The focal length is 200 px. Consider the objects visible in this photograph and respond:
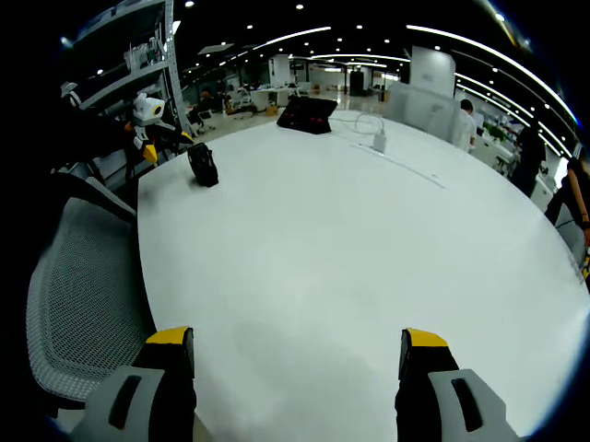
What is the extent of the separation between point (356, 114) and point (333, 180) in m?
0.725

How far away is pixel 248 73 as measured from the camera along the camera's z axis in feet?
12.634

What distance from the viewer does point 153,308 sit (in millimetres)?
189

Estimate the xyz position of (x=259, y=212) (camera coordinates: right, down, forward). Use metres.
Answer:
(-0.059, -0.037, 0.307)

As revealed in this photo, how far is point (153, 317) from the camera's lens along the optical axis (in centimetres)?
18.1

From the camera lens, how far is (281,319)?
7.35 inches

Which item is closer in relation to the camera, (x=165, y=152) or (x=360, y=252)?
(x=360, y=252)

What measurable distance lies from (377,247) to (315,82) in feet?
19.240

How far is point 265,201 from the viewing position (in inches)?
12.82

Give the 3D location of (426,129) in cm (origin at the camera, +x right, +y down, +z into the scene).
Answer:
(73.1, -59.8, 80.2)

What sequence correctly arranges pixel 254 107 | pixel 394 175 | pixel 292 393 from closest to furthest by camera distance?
pixel 292 393 < pixel 394 175 < pixel 254 107

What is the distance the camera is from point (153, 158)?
319 millimetres

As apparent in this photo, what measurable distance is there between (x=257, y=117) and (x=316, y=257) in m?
4.018

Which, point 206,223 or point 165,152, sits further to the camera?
point 165,152

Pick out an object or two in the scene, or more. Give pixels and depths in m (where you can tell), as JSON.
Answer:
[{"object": "tape measure", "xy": [203, 163], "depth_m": 0.364}, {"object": "mesh chair", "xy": [74, 295]}]

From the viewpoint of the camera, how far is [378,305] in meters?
0.190

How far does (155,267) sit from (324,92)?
19.318 feet

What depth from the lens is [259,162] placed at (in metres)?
0.436
